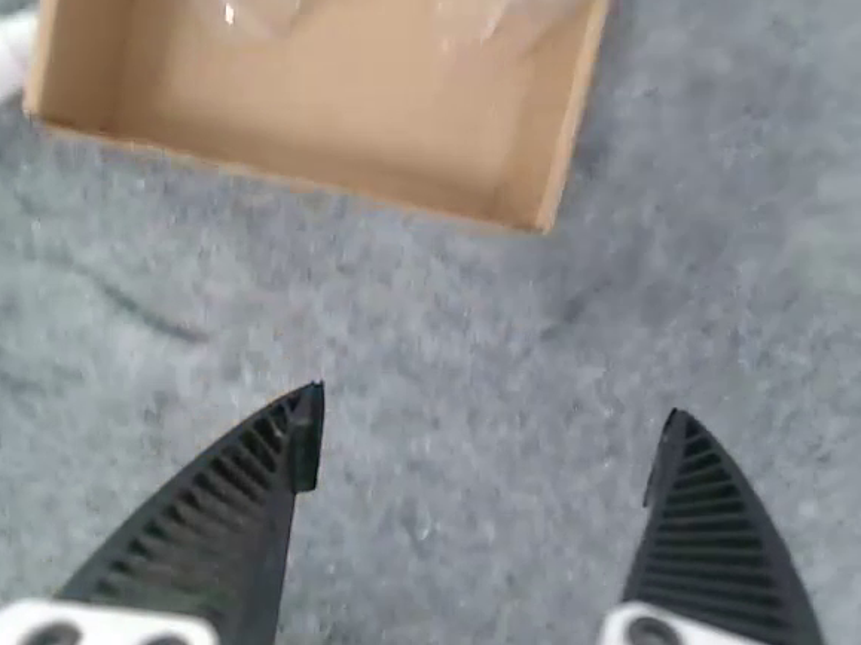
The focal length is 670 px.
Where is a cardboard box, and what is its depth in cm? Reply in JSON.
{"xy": [353, 106], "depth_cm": 25.7}
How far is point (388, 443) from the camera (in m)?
0.258
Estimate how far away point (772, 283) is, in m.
0.265
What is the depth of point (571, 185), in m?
0.258
